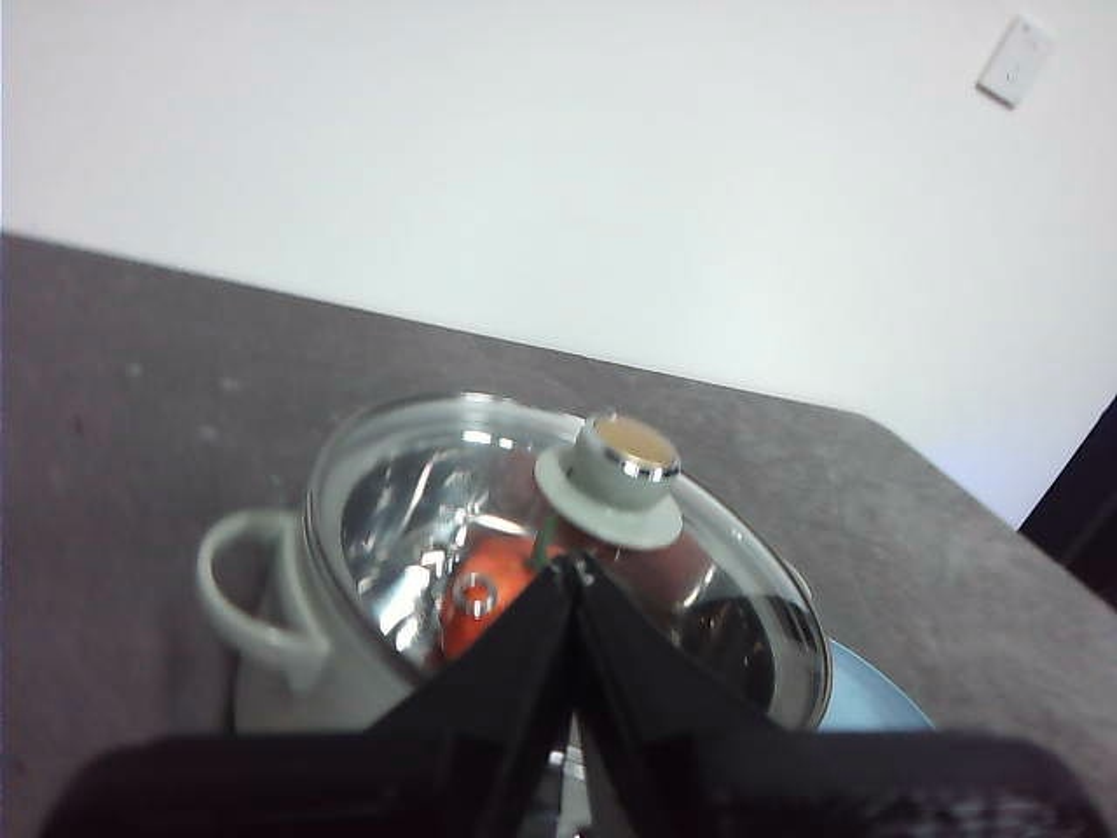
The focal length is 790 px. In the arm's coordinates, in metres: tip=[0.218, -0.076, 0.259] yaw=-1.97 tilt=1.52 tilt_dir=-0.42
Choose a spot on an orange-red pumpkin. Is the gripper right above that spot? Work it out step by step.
Orange-red pumpkin: pixel (493, 583)
Going straight down, the gripper lands: below the picture
Offset right in the picture ≈ 0.018 m
Offset up in the picture ≈ 0.199 m
Picture right, in the arm's axes = (cos(yaw), sin(yaw)) = (cos(-1.97), sin(-1.97)) = (-0.389, -0.921)
Picture up, in the arm's axes = (-sin(yaw), cos(yaw)) = (0.921, -0.389)
Move = offset right * picture right + offset up * picture up = 0.018 * (-0.389, -0.921) + 0.199 * (0.921, -0.389) = (0.176, -0.094) m
New position = tip + move = (0.218, -0.076) + (0.176, -0.094) = (0.394, -0.170) m
Distance to move = sqrt(0.176^2 + (-0.094)^2) = 0.200 m
Lined up (within 0.02 m)? 0.200 >= 0.02, so no
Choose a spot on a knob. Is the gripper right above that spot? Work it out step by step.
Knob: pixel (611, 472)
Going straight down, the gripper lands: below the picture
Offset right in the picture ≈ 0.040 m
Offset up in the picture ≈ 0.172 m
Picture right, in the arm's axes = (cos(yaw), sin(yaw)) = (cos(-1.97), sin(-1.97)) = (-0.389, -0.921)
Picture up, in the arm's axes = (-sin(yaw), cos(yaw)) = (0.921, -0.389)
Move = offset right * picture right + offset up * picture up = 0.040 * (-0.389, -0.921) + 0.172 * (0.921, -0.389) = (0.143, -0.104) m
New position = tip + move = (0.218, -0.076) + (0.143, -0.104) = (0.361, -0.180) m
Distance to move = sqrt(0.143^2 + (-0.104)^2) = 0.177 m
Lined up (within 0.02 m)? 0.177 >= 0.02, so no
